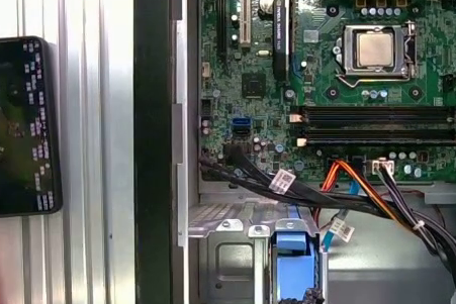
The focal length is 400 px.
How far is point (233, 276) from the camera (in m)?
0.378
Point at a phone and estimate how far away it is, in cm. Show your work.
Pixel: (11, 124)
Endpoints: (3, 38), (20, 215)
Size in the image = √((20 - 3)² + (215 - 38)²) = 178 px
Real size ≈ 16.5 cm
Distance from the camera = focal length × real size / size in the image = 400 × 16.5 / 178 = 37.1 cm
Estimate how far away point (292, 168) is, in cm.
36.2
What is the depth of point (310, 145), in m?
0.347
